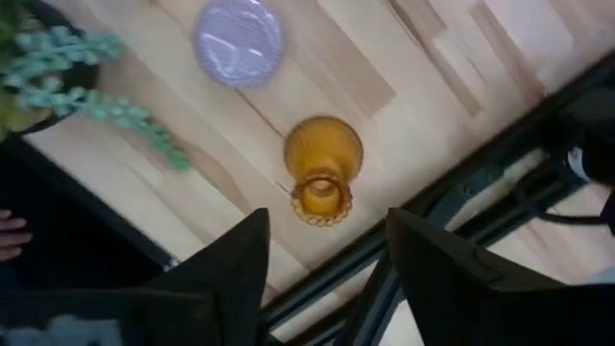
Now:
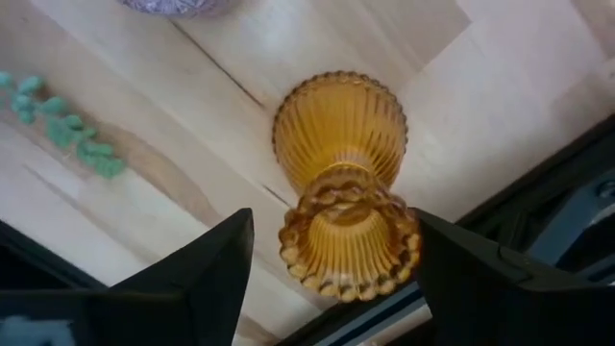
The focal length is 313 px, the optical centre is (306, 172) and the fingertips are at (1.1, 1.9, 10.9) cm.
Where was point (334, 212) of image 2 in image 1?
[315, 189]
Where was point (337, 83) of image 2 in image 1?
[323, 123]
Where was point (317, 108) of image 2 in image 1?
[311, 136]
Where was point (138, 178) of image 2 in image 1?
[197, 174]
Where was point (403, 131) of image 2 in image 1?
[359, 152]
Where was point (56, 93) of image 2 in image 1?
[157, 122]
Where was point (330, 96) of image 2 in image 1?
[318, 131]
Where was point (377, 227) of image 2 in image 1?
[335, 199]
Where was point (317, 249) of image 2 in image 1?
[307, 205]
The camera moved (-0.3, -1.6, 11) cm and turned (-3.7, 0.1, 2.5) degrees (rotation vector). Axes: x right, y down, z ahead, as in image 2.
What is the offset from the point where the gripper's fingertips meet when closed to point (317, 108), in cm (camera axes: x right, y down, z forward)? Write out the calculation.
Match in image 1: (311, 136)
Lens distortion: small
Corrected for the turn = (311, 136) rotated by (3.7, -0.1, -2.5) degrees = (308, 115)
Shift in x = 308 − 317 = -9 px, too small to triangulate
Depth ≈ 13.0 cm
Right of the camera = (x − centre x) × depth / focal length = (317 − 306) × 13.0 / 313 = 0.5 cm
Down from the camera = (y − centre y) × depth / focal length = (108 − 172) × 13.0 / 313 = -2.7 cm
From the fingertips = (right, down, depth) − fingertips = (0.5, -2.7, 13.0) − (1.1, 1.9, 10.9) = (-0.6, -4.6, 2.1) cm
Would closing now pinch that exact spot? no
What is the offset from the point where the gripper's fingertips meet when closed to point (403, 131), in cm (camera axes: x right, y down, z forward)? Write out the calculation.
Match in image 1: (359, 152)
Lens distortion: small
Corrected for the turn = (359, 152) rotated by (3.7, -0.1, -2.5) degrees = (357, 129)
Shift in x = 357 − 403 = -46 px
Pixels from centre = 357 − 306 = 51 px
Depth = (focal length × move right − pixels from centre × move ahead) / shift = (313 × (-0.3) − 51 × 11) / (-46) = (-93.9 − 561) / (-46) = -654.9 / (-46) = 14.2 cm
Right of the camera = (x − centre x) × depth / focal length = (403 − 306) × 14.2 / 313 = 4.4 cm
Down from the camera = (y − centre y) × depth / focal length = (131 − 172) × 14.2 / 313 = -1.9 cm
From the fingertips = (right, down, depth) − fingertips = (4.4, -1.9, 14.2) − (1.1, 1.9, 10.9) = (3.3, -3.8, 3.3) cm
Would closing now pinch that exact spot? no
